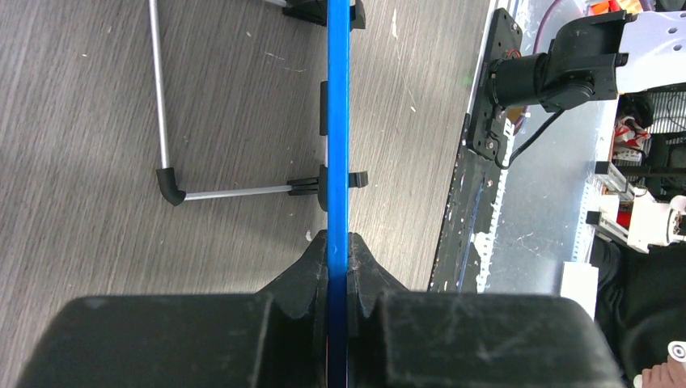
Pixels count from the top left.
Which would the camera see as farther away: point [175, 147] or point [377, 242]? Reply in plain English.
As for point [175, 147] and point [377, 242], the farther away is point [377, 242].

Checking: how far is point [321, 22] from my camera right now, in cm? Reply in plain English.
Point [321, 22] sits 29.6 cm from the camera.

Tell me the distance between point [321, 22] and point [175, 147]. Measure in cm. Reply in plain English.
Measured in 3D, the distance from point [321, 22] to point [175, 147] is 16.1 cm.

